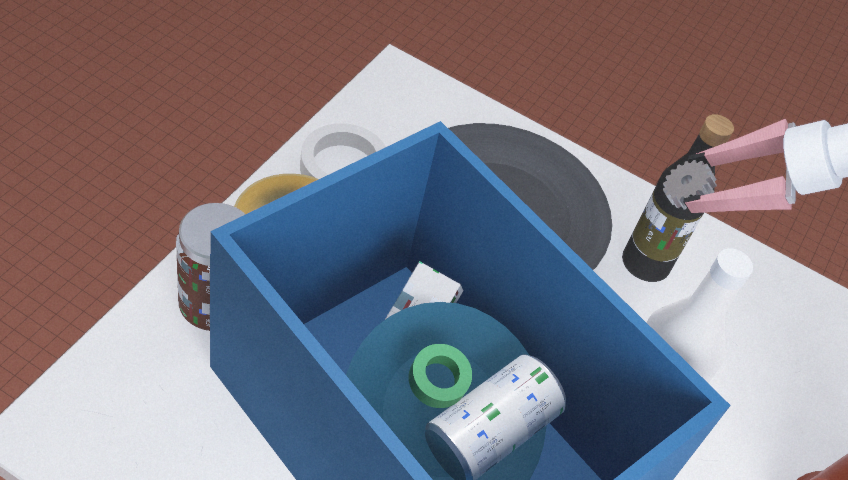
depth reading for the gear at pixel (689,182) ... 41.2 inches
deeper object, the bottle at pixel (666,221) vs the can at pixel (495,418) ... the bottle
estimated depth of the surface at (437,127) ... 40.1 inches
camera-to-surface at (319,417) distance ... 34.8 inches
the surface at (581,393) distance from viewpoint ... 40.0 inches
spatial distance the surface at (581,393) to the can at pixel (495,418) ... 4.7 inches
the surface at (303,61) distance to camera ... 105.0 inches
